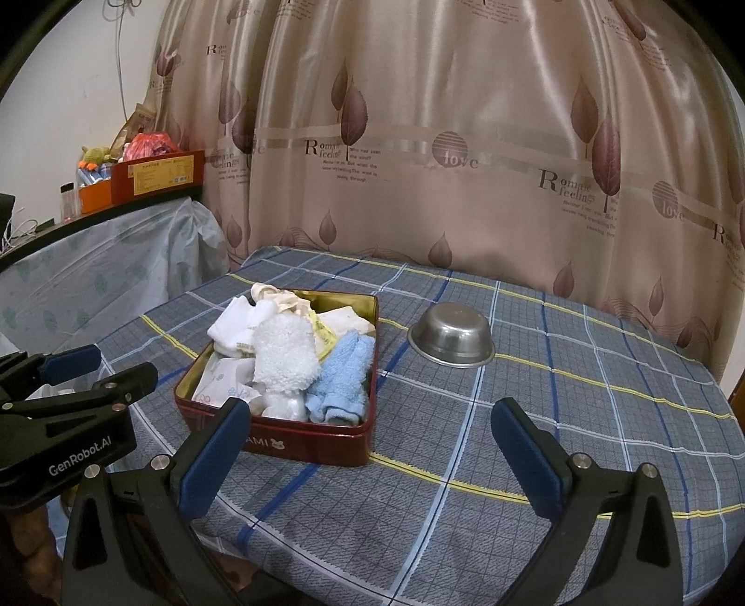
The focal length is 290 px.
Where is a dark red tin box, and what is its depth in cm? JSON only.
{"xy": [321, 441], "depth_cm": 19.9}
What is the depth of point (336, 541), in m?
0.152
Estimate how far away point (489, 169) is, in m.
0.483
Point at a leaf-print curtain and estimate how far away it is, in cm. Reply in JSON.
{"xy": [466, 140], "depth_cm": 46.9}
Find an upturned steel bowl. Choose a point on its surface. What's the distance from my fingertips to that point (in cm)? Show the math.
Where the fingertips would meet: at (372, 395), depth: about 12.9 cm
Upturned steel bowl: at (452, 335), depth: about 35.3 cm
Forward = object depth - fingertip depth = 35.3 - 12.9 = 22.4 cm
Right of the fingertips: about 10.2 cm
Down from the fingertips: about -1.3 cm
Distance = sqrt(forward^2 + right^2 + down^2) = sqrt(22.4^2 + 10.2^2 + (-1.3)^2) = 24.6 cm
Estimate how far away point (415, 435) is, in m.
0.249
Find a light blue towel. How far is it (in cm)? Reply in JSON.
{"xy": [342, 380], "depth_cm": 23.8}
